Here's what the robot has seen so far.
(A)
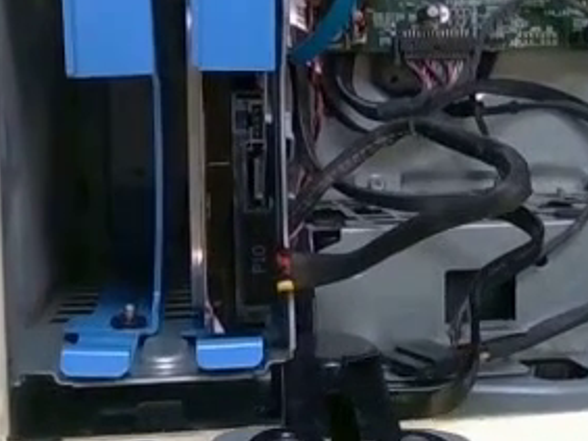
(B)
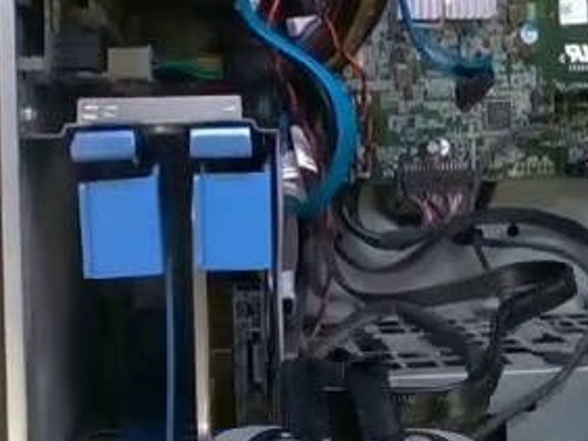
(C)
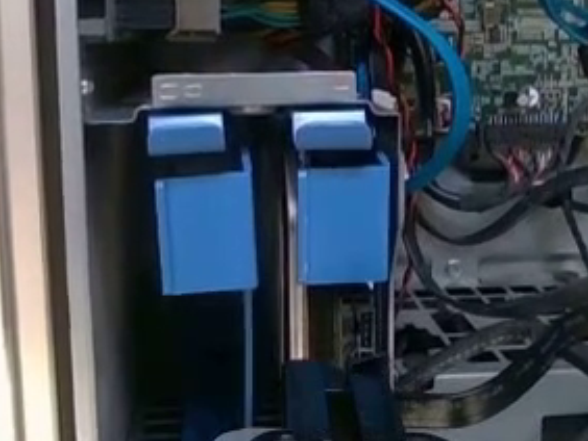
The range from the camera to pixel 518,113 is 0.323 m.
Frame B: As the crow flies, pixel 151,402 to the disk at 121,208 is 0.140 m.
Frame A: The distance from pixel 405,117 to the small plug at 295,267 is 0.149 m.
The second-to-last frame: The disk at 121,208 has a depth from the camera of 0.221 m.
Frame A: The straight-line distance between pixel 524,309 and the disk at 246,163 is 0.121 m.
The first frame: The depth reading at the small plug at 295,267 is 0.205 m.
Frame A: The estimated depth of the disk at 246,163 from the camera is 0.207 m.
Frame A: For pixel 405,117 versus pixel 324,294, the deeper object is pixel 405,117.
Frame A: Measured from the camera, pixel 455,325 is 0.270 m away.
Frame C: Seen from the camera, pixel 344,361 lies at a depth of 0.195 m.
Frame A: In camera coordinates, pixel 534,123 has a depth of 0.368 m.
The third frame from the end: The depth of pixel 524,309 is 0.279 m.
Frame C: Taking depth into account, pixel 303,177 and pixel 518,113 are 0.171 m apart.
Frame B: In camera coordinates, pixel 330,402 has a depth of 0.144 m.
